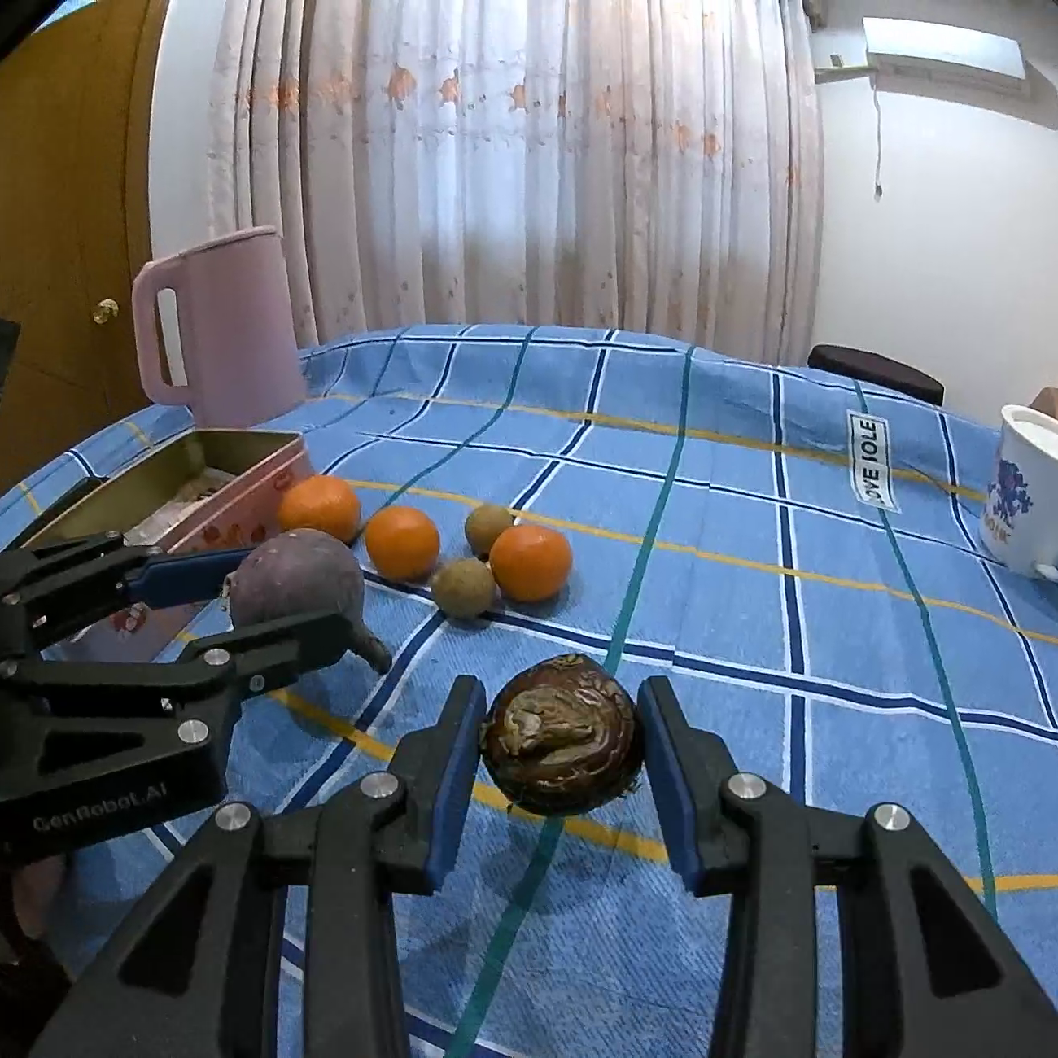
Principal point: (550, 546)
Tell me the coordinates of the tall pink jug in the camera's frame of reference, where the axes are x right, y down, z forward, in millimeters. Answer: -331, -278, 364
